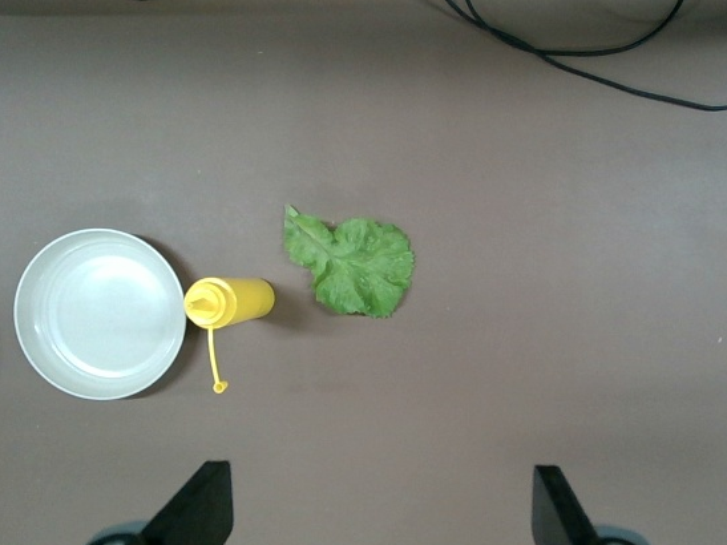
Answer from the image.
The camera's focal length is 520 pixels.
Q: Give me the range from the camera to the leaf near (359,261).
A: about 59.9 cm
Q: To pick up the leaf near (359,261), how wide is it across?
A: about 14.6 cm
